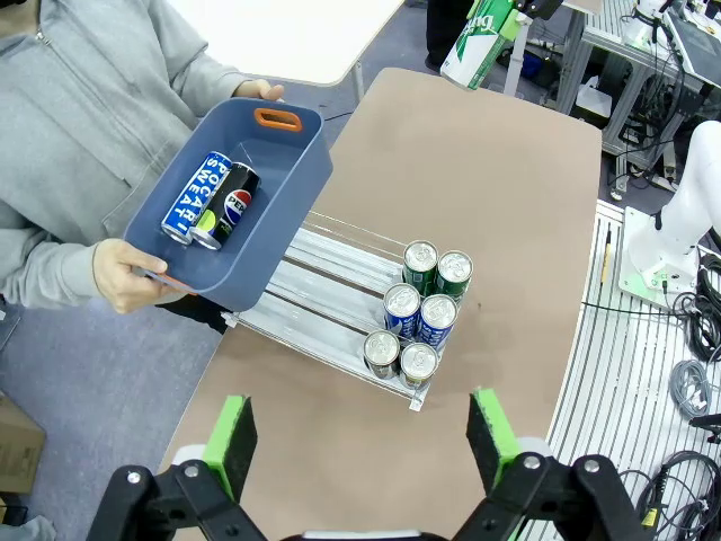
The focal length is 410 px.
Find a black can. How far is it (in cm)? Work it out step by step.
Location: (233, 196)
Endpoints: (202, 245), (251, 168)
Apparent size = √((251 - 202)² + (245 - 168)²) = 91 px
Physical size ≈ 12.2 cm
Distance = focal length · physical size / apparent size = 410 · 12.2 / 91 = 55.0 cm
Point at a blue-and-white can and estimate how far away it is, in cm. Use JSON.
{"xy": [184, 214], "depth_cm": 50.5}
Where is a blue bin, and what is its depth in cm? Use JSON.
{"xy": [274, 138], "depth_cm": 58.5}
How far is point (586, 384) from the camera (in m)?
0.744
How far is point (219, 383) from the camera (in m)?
0.678
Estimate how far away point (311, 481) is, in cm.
59.8
